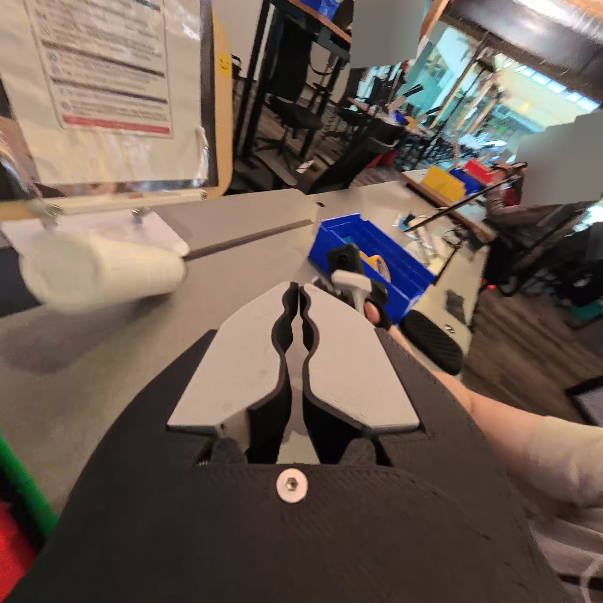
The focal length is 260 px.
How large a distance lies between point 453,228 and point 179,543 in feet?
6.388

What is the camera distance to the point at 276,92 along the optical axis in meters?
2.501

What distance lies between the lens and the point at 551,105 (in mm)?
4729

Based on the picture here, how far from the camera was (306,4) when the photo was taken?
70.41 inches

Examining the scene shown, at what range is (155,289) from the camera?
1.189 feet

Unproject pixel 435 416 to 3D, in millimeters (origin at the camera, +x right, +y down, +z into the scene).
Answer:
(34, 29, 66)

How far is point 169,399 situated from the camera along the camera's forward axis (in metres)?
0.069

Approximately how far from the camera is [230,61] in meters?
0.382

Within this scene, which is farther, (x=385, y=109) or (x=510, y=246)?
(x=385, y=109)

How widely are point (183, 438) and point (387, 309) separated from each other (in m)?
0.577

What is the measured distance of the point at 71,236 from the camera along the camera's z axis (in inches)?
9.97

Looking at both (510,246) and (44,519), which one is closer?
(44,519)

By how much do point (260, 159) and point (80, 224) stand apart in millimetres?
939

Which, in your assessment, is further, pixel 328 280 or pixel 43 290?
pixel 328 280

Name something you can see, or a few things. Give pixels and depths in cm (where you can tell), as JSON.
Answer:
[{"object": "yellow roll", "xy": [376, 264]}, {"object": "grey table", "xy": [224, 278], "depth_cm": 51.8}, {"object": "blue bin", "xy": [403, 295]}]

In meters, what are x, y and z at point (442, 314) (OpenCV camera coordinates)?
(0.436, 0.041, 0.811)

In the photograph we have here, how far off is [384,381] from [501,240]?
2357mm

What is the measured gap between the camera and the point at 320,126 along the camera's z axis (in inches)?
106.39
